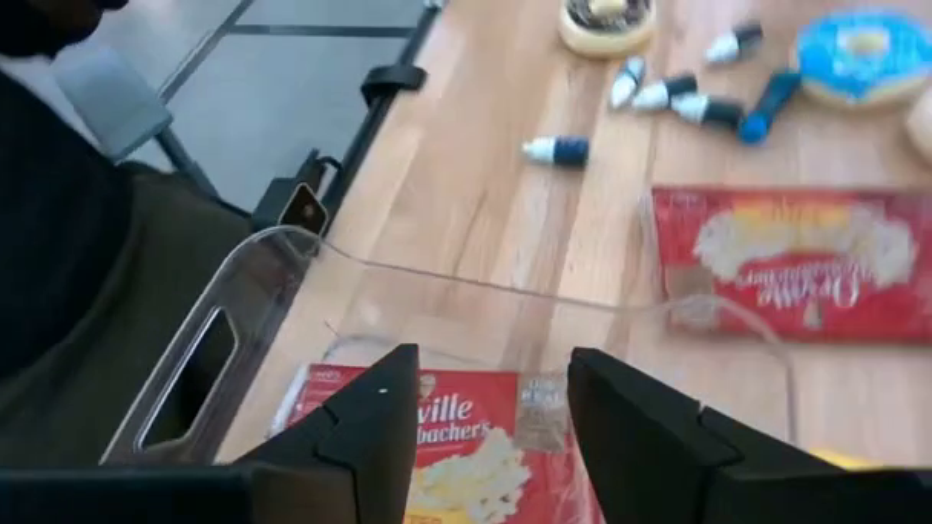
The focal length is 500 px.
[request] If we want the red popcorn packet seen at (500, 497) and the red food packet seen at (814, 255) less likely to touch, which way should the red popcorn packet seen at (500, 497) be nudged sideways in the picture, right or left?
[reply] left
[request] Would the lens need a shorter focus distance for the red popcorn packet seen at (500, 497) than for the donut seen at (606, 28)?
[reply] yes
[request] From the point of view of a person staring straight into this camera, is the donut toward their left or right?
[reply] left
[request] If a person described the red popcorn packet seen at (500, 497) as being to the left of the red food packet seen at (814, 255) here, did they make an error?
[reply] no
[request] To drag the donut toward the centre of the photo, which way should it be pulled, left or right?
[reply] left
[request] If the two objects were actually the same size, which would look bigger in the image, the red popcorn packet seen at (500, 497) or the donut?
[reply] the red popcorn packet
